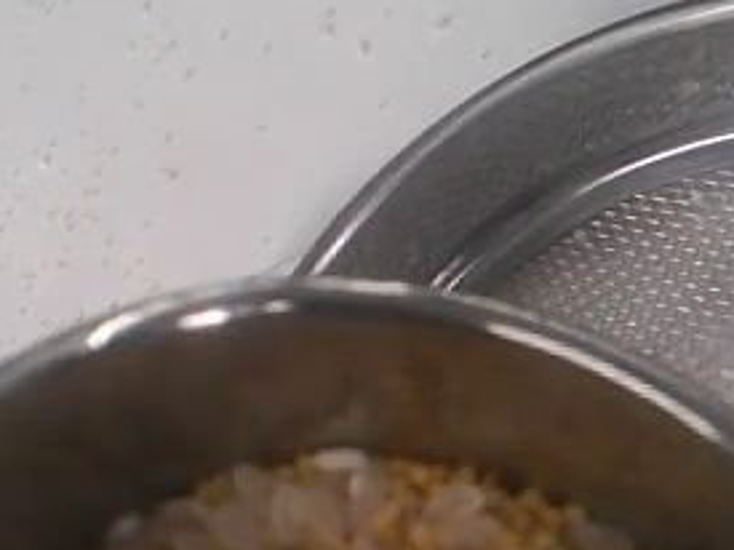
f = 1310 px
> From the camera, how far is the spot at <388, 84>? (in mm) Answer in JSON.
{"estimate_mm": 355}
> Can you tell how much farther the camera is from the spot at <62, 188> than from the spot at <551, 9>? (in mm) Answer in JSON.
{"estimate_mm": 65}
> camera to the spot at <631, 108> distance pls
(in mm) Answer in JSON.
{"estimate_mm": 280}
> Please tell me the depth of the spot at <57, 1> as seen from the camera. (in mm) Answer in JSON.
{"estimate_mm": 438}
> Please compare the spot at <671, 105> and the spot at <244, 153> and say which is nearer to the camera. Answer in JSON.
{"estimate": "spot at <671, 105>"}
> Let me check the distance from the spot at <671, 105> to the spot at <551, 9>. (in mm) Answer in JSON.
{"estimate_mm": 69}
